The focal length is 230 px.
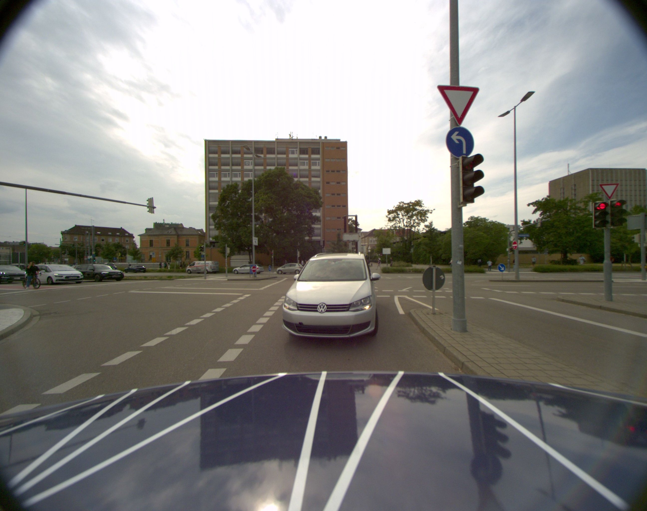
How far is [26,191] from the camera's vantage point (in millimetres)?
10631

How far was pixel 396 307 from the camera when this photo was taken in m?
7.66

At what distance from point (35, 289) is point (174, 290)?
32.3 ft

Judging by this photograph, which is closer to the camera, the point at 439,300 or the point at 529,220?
the point at 439,300

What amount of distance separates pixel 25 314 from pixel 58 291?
28.9ft

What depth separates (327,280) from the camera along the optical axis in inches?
237

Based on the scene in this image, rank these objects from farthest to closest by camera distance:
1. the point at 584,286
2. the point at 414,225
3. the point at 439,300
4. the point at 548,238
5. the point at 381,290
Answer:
the point at 414,225, the point at 548,238, the point at 584,286, the point at 381,290, the point at 439,300

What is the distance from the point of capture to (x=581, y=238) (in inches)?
1286

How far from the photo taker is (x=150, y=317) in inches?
279

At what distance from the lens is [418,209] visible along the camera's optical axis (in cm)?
6036

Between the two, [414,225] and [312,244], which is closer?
[312,244]

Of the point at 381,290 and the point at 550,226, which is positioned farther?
the point at 550,226

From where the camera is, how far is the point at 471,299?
891cm

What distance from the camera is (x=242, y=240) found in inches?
1643

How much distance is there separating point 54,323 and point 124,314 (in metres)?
1.61

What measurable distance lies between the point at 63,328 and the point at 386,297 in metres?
10.4

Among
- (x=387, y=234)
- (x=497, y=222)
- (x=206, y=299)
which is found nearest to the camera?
(x=206, y=299)

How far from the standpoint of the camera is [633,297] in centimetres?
932

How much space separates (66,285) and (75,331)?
18827 mm

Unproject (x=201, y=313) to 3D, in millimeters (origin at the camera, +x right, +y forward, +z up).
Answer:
(-3972, 7318, -1789)

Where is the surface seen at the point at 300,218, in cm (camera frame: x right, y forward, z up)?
(-492, 4626, 811)

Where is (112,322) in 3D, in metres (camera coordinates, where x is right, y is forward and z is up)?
(-6.17, 6.61, -1.86)

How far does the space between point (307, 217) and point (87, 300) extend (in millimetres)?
36908
